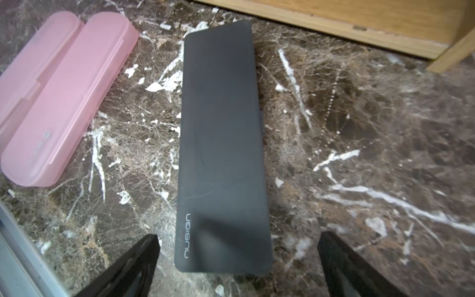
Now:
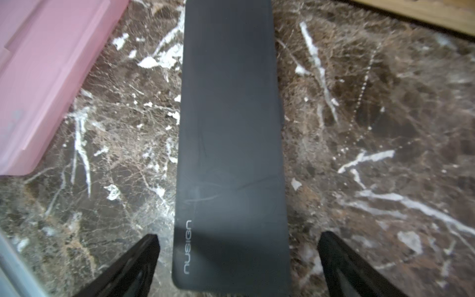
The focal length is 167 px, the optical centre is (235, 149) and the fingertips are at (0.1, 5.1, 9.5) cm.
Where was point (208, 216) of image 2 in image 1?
[203, 209]
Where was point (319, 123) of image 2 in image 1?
[296, 130]
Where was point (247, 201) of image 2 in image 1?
[235, 195]
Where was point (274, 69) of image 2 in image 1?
[255, 90]
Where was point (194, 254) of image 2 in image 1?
[192, 242]
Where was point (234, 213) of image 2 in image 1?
[224, 206]
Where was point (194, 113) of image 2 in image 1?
[191, 127]
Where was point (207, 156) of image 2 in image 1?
[203, 162]
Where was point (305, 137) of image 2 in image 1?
[285, 142]
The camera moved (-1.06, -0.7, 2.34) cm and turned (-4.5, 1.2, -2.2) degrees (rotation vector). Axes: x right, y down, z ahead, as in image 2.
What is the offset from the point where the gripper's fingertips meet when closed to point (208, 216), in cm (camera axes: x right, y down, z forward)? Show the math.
In image 1: (203, 209)
Lens distortion: small
Corrected for the turn = (203, 209) rotated by (4.5, -1.2, 2.2) degrees = (198, 193)
Shift in y = 193 − 216 = -23 px
Pixels from centre = 193 − 149 = 44 px
Depth = (focal length × move down − pixels from centre × move ahead) ÷ shift = (167 × (-0.7) − 44 × 2.34) ÷ (-23) = (-116.9 − 102.96) ÷ (-23) = -219.86 ÷ (-23) = 9.6 cm
Right of the camera ≈ -1.6 cm
Down from the camera ≈ 3.6 cm
From the fingertips = (right, down, depth) − fingertips = (-1.6, 3.6, 9.6) − (0.1, 5.1, 9.5) = (-1.7, -1.5, 0.1) cm
Between the fingers? maybe
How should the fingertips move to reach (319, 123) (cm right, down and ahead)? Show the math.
In image 1: (296, 130)
Lens distortion: small
Corrected for the turn = (296, 130) rotated by (4.5, -1.2, 2.2) degrees = (294, 119)
Shift in x = 294 − 319 = -25 px
Pixels from centre = 294 − 235 = 59 px
Depth = (focal length × move right − pixels from centre × move ahead) ÷ shift = (167 × (-1.06) − 59 × 2.34) ÷ (-25) = (-177.02 − 138.06) ÷ (-25) = -315.08 ÷ (-25) = 12.6 cm
Right of the camera ≈ 6.4 cm
Down from the camera ≈ -1.8 cm
From the fingertips = (right, down, depth) − fingertips = (6.4, -1.8, 12.6) − (0.1, 5.1, 9.5) = (6.3, -6.9, 3.1) cm
Between the fingers? no
